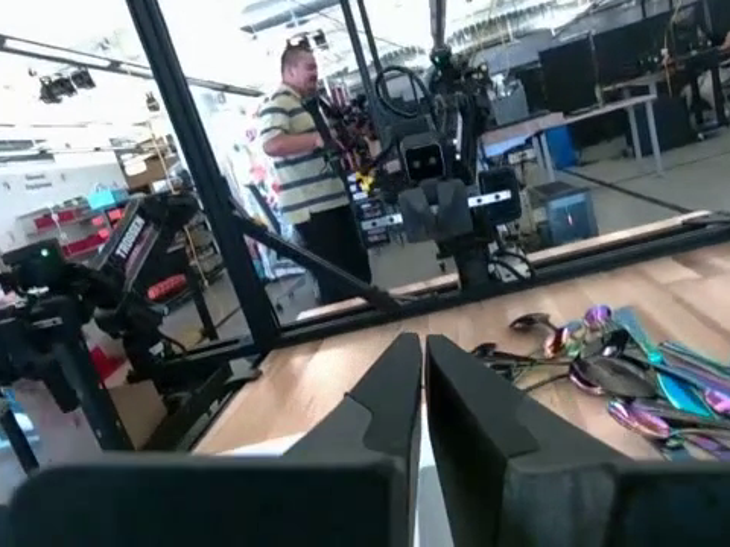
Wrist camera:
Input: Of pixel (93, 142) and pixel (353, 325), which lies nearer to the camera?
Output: Pixel (353, 325).
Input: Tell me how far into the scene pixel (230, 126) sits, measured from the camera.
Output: 4.70 metres.
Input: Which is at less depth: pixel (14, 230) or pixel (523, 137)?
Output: Pixel (523, 137).
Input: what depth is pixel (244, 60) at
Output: 4.70 metres.
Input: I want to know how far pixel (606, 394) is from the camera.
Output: 0.42 metres.
